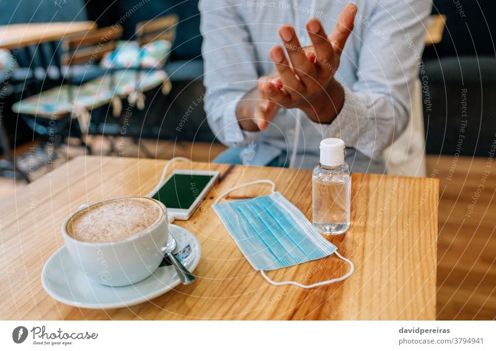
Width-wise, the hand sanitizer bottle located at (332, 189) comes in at 4.3 cm.
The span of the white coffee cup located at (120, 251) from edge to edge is 8.7 cm.
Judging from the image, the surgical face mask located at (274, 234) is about 16.7 cm long.
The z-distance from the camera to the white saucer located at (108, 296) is 66.0 cm.
